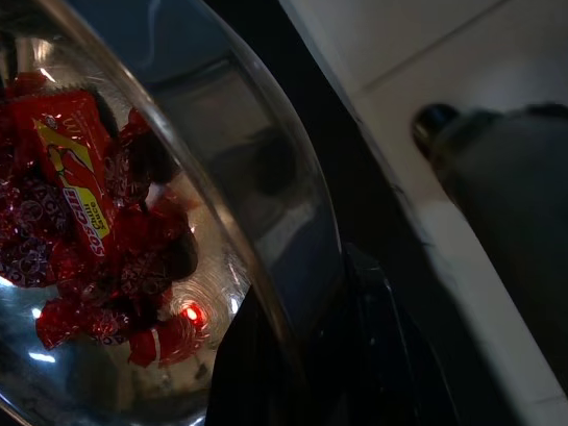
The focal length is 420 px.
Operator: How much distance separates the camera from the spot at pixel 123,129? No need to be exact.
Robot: about 6 inches
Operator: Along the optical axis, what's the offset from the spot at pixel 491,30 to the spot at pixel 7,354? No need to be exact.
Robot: about -14 inches
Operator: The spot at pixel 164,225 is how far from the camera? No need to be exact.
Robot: about 6 inches
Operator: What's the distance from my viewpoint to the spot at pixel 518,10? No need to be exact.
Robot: about 21 inches
